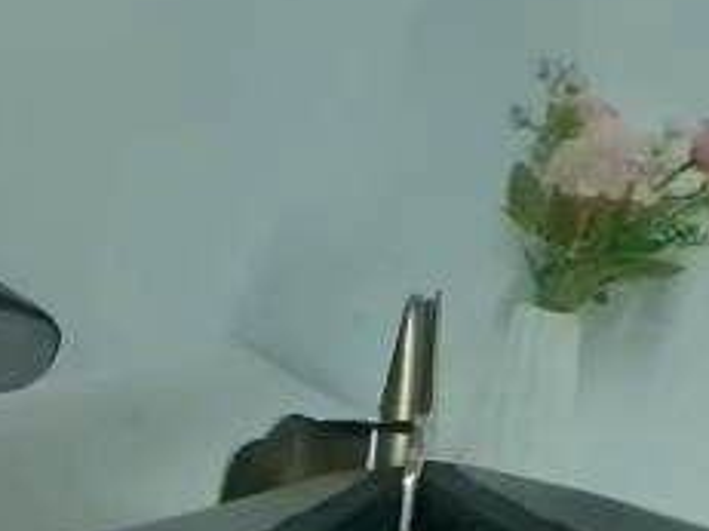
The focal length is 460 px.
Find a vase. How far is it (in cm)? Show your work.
Position in the image: (520, 434)
Edges: (486, 381), (576, 401)
Apparent span = √((576 - 486)² + (401 - 381)²) = 92 px
Physical span ≈ 6.5 cm
Distance = focal length × physical span / apparent span = 460 × 6.5 / 92 = 32.5 cm
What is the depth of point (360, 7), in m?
0.555
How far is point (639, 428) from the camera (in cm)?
37.4
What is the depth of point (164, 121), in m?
0.809
